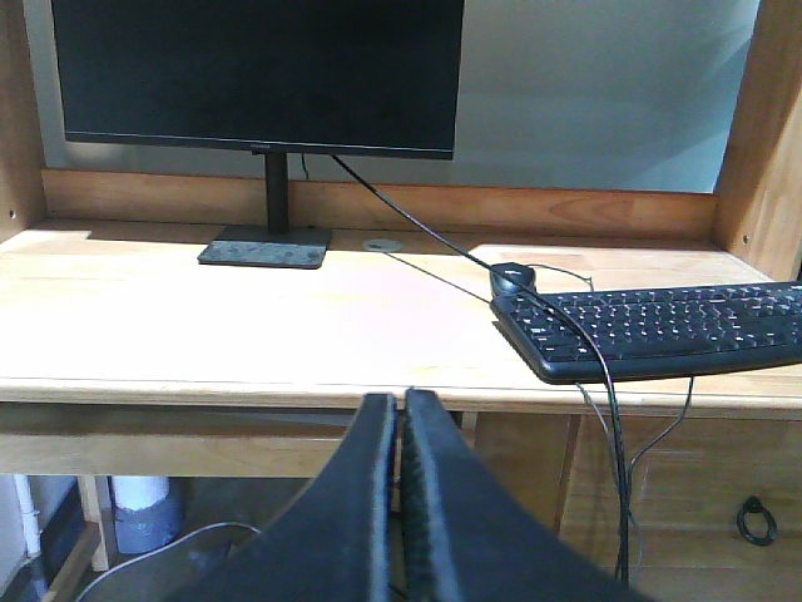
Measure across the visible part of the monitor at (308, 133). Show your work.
Physical size ~ 53.2 cm
Edges: (65, 133), (454, 133)
Size in the image = 454 - 65 = 389 px
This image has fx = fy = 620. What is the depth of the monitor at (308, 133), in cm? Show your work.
Distance from the camera = focal length * physical size / size in the image = 620 * 53.2 / 389 = 84.8 cm
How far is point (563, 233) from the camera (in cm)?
109.8
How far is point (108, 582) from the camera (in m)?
1.287
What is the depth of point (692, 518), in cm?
68.8
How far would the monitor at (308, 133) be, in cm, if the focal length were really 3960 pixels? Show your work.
Distance from the camera = focal length * physical size / size in the image = 3960 * 53.2 / 389 = 541.6 cm
